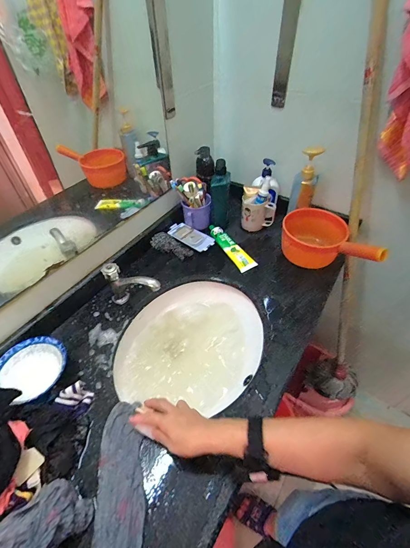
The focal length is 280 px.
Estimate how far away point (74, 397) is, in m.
0.521
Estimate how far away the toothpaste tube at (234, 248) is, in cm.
83.7
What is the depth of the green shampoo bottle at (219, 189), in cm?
85.6
